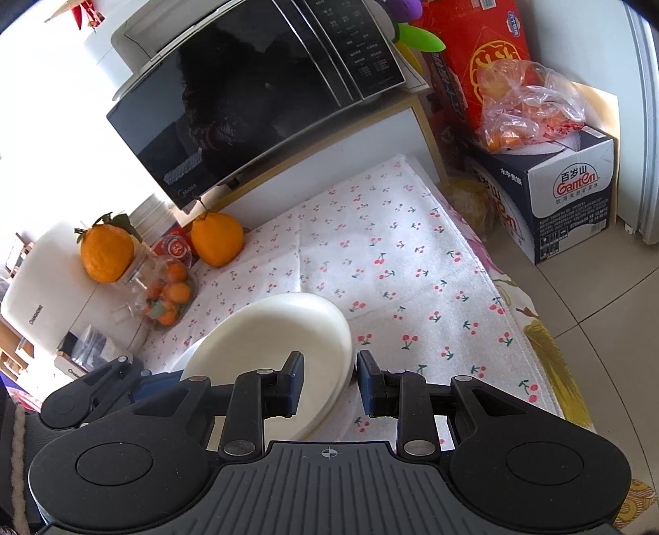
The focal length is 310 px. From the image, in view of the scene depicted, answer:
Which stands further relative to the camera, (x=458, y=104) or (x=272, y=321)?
(x=458, y=104)

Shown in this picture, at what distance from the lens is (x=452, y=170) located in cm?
72.9

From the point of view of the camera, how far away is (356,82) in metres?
0.391

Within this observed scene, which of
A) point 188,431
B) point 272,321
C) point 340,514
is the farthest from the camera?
point 272,321

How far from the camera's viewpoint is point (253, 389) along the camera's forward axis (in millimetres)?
83

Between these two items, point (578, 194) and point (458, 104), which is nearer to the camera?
point (578, 194)

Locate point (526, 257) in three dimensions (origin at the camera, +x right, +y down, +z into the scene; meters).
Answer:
(0.440, -0.060, 0.592)

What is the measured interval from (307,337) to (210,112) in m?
0.416

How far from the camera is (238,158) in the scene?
46.0 centimetres

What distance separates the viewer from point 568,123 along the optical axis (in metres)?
0.385

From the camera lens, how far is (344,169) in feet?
1.736

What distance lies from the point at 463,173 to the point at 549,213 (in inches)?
11.40

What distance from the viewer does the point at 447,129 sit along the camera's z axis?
707mm

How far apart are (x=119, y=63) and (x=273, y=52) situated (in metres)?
0.257

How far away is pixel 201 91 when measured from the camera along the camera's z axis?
0.376 meters

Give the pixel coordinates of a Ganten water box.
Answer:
(564,201)

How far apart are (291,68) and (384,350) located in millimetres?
408

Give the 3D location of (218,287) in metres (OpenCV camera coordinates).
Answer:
(-0.186, 0.005, 0.487)
